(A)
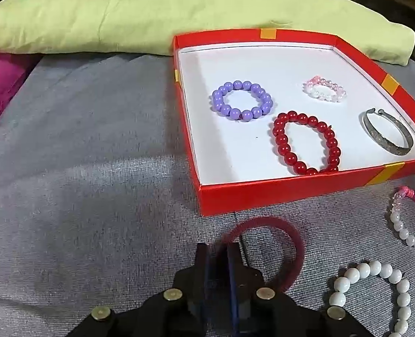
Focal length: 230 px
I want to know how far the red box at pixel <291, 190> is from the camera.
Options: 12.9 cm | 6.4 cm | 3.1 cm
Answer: 12.9 cm
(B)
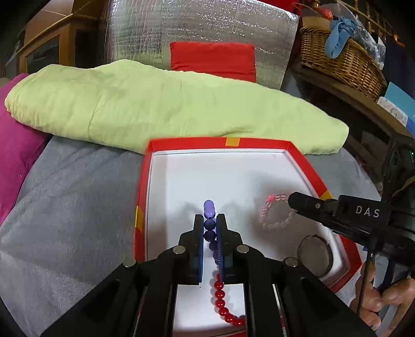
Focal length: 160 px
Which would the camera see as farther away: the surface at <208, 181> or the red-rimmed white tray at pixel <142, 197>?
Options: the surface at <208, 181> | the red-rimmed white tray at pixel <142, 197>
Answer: the surface at <208, 181>
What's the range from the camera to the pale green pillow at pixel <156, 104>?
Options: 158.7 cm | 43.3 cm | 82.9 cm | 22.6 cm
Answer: 22.6 cm
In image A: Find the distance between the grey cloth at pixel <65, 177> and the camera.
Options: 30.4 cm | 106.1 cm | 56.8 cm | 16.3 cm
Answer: 16.3 cm
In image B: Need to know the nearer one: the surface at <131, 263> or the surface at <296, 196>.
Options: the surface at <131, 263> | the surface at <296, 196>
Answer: the surface at <131, 263>
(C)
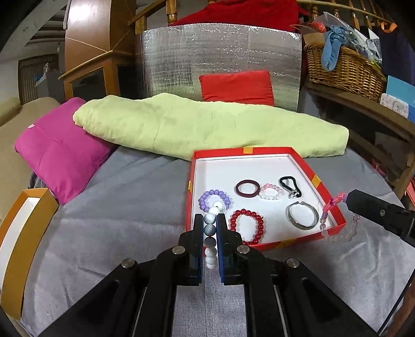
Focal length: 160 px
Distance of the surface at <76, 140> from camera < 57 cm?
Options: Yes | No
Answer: Yes
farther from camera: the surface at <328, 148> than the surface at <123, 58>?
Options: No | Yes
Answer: No
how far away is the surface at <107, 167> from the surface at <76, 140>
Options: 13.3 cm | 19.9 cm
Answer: 13.3 cm
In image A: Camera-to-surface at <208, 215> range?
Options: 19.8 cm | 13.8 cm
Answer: 13.8 cm
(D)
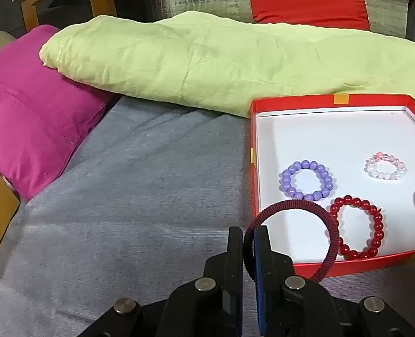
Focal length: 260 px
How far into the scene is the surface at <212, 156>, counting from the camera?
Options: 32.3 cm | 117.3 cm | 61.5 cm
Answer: 32.3 cm
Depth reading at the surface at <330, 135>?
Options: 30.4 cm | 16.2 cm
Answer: 30.4 cm
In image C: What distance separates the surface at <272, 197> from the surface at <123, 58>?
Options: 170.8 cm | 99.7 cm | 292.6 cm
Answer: 99.7 cm
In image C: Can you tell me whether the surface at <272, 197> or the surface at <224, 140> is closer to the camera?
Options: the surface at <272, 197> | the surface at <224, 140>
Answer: the surface at <272, 197>
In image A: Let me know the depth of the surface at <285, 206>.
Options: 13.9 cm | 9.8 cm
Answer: 13.9 cm
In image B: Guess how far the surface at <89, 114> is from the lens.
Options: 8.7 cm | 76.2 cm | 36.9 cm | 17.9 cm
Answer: 17.9 cm
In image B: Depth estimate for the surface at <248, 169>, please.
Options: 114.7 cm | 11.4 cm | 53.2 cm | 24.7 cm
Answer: 24.7 cm
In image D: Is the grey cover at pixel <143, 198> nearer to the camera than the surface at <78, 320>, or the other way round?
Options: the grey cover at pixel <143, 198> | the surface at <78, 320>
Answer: the surface at <78, 320>
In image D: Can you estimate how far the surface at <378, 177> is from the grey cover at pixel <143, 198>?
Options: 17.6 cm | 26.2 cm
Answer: 26.2 cm
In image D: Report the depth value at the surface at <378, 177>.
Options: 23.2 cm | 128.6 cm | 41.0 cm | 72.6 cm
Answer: 23.2 cm
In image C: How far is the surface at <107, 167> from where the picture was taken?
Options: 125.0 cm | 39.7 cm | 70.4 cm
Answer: 39.7 cm
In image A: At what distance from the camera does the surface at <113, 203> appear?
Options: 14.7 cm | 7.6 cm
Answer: 14.7 cm
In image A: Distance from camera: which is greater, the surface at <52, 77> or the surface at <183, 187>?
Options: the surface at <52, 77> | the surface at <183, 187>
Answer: the surface at <52, 77>
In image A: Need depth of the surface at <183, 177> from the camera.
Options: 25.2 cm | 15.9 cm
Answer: 15.9 cm
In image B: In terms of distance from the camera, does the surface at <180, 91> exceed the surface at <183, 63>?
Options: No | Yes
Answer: No
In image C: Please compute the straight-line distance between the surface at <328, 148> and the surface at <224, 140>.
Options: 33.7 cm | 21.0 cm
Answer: 33.7 cm
